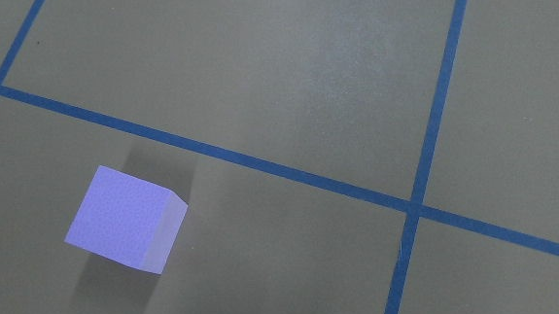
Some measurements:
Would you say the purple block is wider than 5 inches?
no
